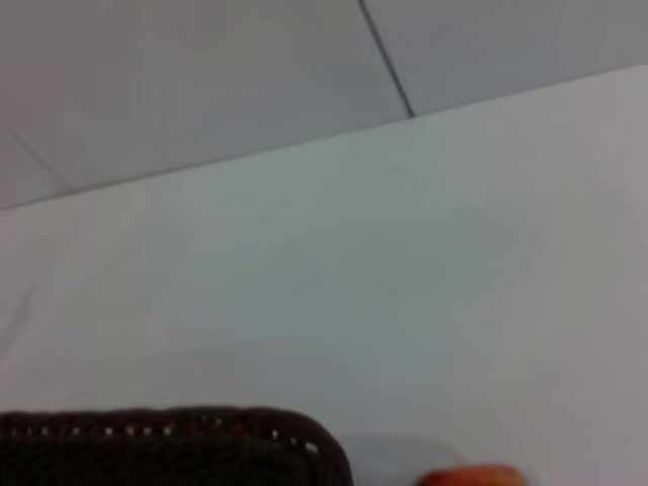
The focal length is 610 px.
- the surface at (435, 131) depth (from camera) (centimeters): 46
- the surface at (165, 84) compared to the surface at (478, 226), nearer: surface at (478, 226)
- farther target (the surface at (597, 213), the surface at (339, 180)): surface at (339, 180)
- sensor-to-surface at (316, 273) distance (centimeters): 41
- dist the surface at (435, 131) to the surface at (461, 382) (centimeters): 22
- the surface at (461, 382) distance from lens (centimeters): 30
